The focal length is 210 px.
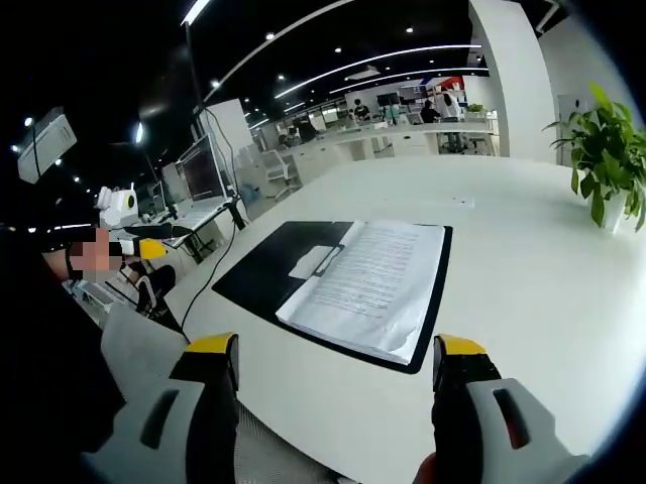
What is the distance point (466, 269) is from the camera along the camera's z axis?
0.963 feet

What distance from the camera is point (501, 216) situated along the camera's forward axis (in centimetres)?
37.3

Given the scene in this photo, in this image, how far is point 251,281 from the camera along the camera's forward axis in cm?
43.9

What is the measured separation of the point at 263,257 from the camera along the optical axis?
0.516 metres

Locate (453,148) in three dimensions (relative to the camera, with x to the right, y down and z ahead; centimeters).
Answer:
(247.4, -197.7, 345.8)

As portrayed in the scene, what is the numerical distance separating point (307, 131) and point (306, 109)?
2.779 feet

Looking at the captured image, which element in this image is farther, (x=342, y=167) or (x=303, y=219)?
(x=342, y=167)

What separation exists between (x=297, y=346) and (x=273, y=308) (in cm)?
10.2

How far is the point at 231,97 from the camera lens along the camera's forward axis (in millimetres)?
3674

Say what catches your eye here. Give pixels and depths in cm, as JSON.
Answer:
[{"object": "pages", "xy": [373, 283], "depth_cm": 32.3}, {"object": "folder", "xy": [267, 266], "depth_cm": 47.5}]

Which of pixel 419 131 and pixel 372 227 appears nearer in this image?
pixel 372 227

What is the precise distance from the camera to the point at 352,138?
2590 mm

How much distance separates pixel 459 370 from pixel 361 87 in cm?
630.2

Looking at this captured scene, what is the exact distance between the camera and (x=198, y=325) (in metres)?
0.359

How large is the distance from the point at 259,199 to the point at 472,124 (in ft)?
12.619

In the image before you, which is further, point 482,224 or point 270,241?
point 270,241

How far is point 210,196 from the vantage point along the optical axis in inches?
26.73

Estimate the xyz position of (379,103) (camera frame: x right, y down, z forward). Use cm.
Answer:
(124.6, -372.2, 453.1)
